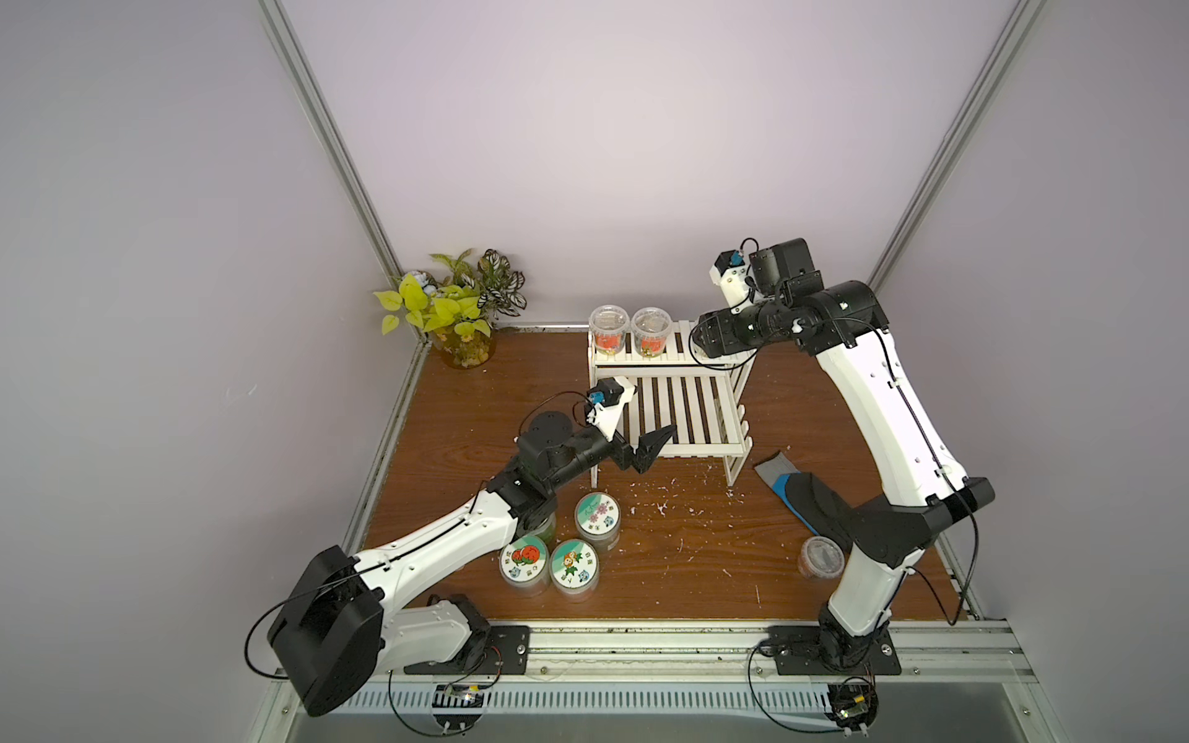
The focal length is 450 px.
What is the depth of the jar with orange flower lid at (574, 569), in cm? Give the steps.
Actual size: about 8.5 cm
Edge pixels: (548, 569), (599, 569)
Size in pixels = 599 - 548 = 51 px
Depth = focal length * actual size / size in pixels = 450 * 8.5 / 51 = 75.0 cm
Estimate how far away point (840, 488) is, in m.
0.931
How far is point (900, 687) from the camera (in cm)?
72.7
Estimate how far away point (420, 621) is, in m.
0.562
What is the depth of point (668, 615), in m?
0.786
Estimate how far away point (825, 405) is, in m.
1.077
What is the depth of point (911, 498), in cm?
45.1
